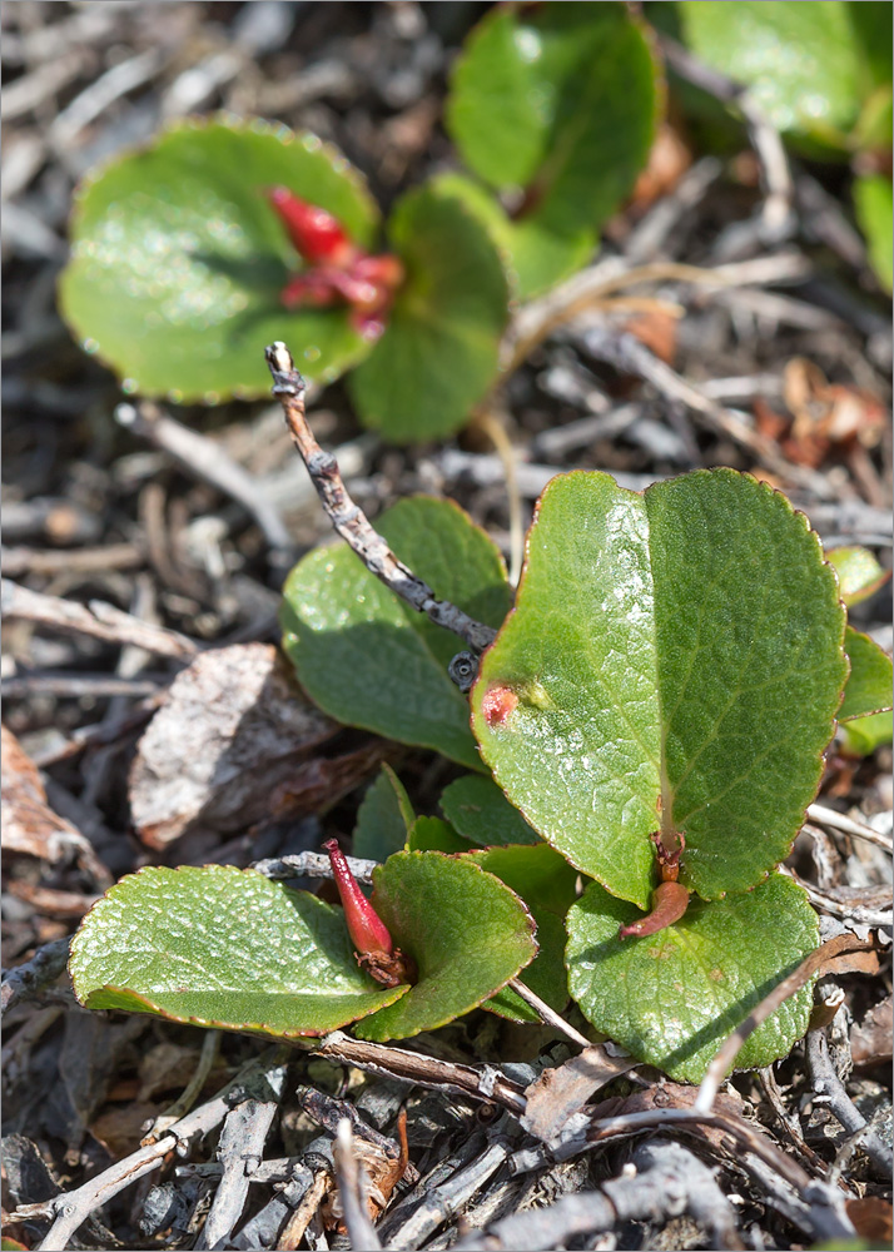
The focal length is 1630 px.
Query: Planning a pinch grasp on the round green leaf at [664, 676]: how wide is it in cm? Format: JSON
Result: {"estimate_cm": 2.0}
Query: How wide must the gripper open to fit around the dead leaf at [222, 744] in cm? Format: JSON
Result: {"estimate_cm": 0.8}
